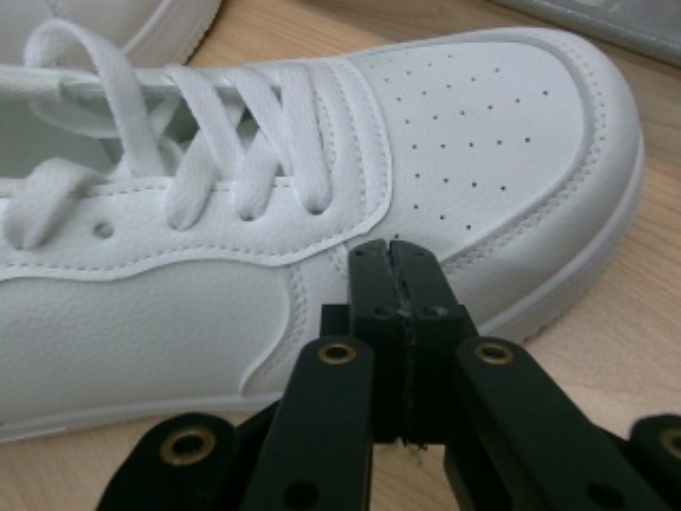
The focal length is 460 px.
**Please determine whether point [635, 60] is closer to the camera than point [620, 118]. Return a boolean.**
False

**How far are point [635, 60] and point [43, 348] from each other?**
9.0 in.

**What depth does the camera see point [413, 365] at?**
3.0 in.

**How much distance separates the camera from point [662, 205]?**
6.1 in.

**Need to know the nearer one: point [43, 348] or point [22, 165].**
Point [43, 348].

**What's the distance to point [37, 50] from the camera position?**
5.7 in.

